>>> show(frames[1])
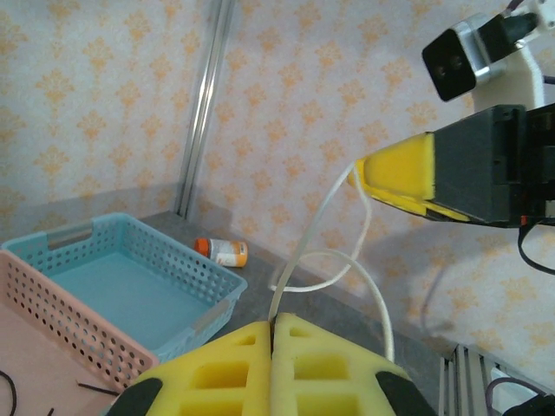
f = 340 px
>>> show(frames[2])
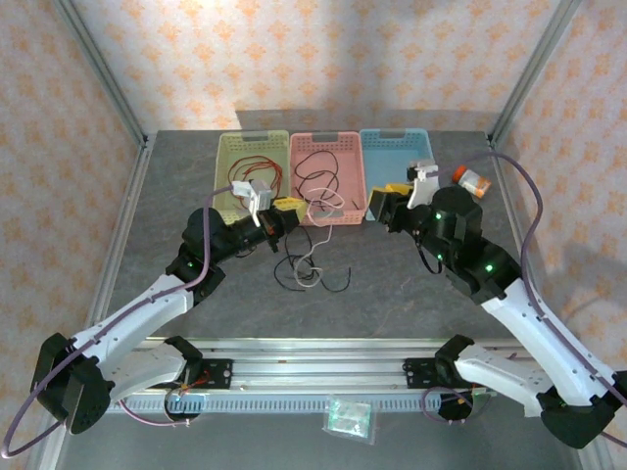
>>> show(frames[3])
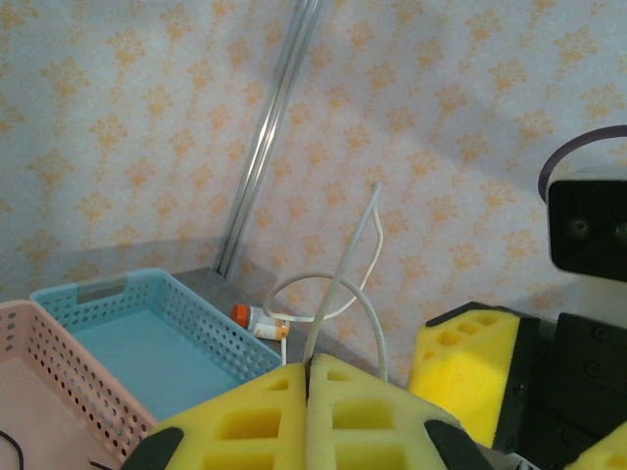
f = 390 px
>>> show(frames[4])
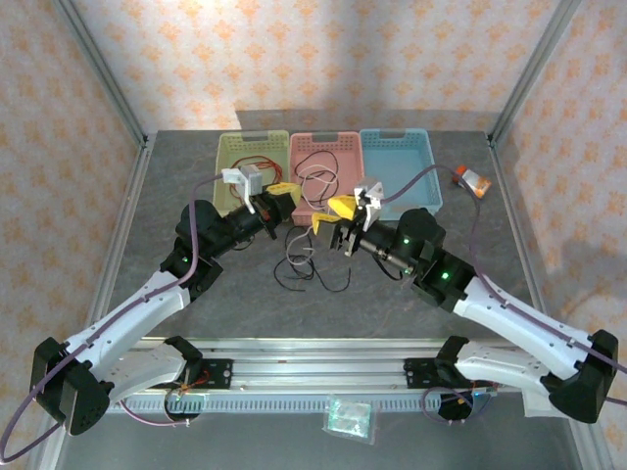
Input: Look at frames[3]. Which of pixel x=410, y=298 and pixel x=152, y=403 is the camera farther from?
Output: pixel x=410, y=298
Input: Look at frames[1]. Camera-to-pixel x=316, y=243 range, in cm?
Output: ~79.5 cm
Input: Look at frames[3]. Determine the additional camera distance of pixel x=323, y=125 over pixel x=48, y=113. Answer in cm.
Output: ~30.5 cm
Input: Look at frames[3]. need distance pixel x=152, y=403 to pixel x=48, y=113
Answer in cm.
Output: ~40.5 cm
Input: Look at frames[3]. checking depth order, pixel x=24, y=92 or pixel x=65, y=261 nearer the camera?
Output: pixel x=24, y=92
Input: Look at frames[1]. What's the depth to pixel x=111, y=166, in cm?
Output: ~69.2 cm
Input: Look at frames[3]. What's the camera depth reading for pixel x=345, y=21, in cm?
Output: ~75.9 cm
